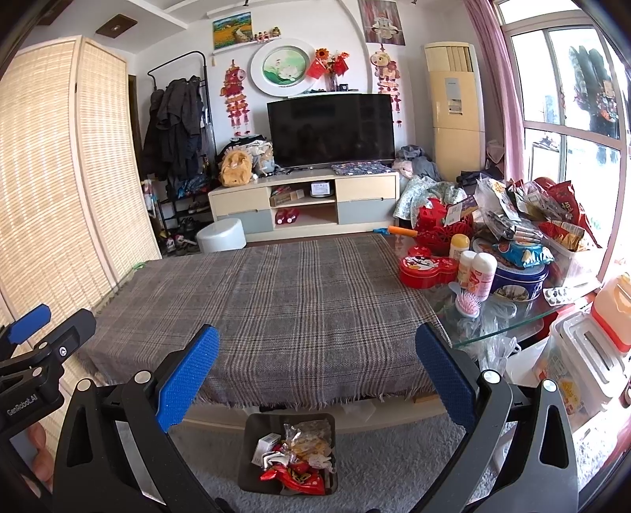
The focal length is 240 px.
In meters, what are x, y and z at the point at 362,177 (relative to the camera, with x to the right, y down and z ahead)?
(0.341, -0.588, 1.651)

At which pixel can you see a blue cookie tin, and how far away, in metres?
(521, 276), 0.407 metres

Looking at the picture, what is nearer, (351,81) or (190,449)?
(190,449)

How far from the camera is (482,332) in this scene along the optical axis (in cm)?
40.7

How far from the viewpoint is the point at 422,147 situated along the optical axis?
1977 mm

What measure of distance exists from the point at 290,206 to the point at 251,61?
4.835 ft

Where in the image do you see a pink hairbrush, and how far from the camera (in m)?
(467,306), 0.433 m

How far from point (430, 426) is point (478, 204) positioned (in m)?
0.666

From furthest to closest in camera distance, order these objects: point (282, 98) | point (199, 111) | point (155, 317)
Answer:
point (282, 98) → point (199, 111) → point (155, 317)

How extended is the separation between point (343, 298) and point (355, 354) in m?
0.162

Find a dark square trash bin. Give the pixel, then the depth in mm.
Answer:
(252,430), 417 mm

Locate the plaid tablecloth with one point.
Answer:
(276, 300)

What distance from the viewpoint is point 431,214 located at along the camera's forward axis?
26.19 inches

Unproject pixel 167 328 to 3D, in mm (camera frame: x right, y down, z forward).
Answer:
(-352, 164, 491)

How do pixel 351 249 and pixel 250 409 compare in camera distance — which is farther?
pixel 351 249

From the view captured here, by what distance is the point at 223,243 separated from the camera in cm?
153.4

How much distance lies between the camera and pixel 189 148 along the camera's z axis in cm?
166.8

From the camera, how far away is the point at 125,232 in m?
0.848

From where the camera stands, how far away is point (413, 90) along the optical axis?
1739 mm

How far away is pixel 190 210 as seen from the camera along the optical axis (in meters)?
2.080
